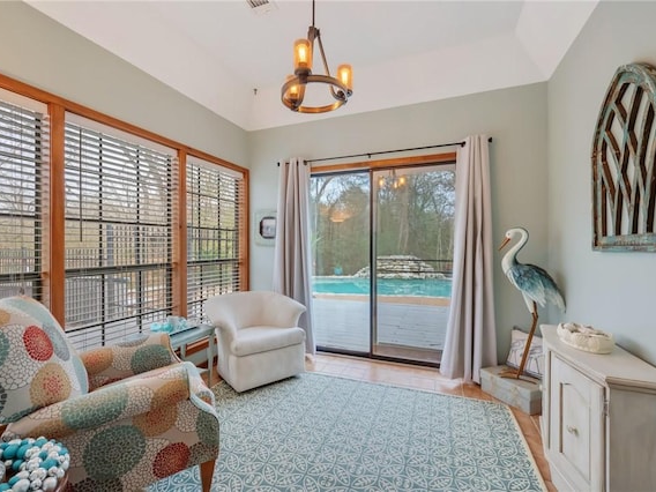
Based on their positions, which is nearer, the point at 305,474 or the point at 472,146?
the point at 305,474

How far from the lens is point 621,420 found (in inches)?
48.4

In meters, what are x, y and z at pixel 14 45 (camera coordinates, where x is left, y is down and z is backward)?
(1.81, -1.15, -1.74)

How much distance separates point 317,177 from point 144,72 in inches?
75.7

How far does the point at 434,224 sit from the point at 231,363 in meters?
2.37

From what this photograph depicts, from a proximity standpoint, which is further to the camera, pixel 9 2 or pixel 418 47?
pixel 418 47

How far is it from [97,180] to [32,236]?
571 mm

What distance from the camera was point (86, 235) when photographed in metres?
2.17

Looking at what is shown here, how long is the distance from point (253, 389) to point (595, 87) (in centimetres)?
325

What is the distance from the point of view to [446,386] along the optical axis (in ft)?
9.47

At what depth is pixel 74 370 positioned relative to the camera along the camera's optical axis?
1460 millimetres

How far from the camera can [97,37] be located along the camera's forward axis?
7.04 ft

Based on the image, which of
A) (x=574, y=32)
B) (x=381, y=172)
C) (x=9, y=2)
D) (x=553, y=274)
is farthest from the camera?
(x=381, y=172)

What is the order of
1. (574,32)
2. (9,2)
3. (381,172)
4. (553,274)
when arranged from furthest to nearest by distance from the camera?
1. (381,172)
2. (553,274)
3. (574,32)
4. (9,2)

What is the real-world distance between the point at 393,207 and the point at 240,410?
2.43 metres

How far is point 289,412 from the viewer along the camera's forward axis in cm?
236

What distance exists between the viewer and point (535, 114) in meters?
2.88

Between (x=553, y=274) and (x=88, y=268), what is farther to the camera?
(x=553, y=274)

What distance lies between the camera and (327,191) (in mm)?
3715

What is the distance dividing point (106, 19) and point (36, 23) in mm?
439

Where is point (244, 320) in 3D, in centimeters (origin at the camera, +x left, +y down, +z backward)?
(84, 74, -310)

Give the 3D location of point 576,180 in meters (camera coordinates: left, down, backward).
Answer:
(-1.73, -0.45, -2.26)

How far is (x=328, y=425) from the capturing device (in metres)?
2.21
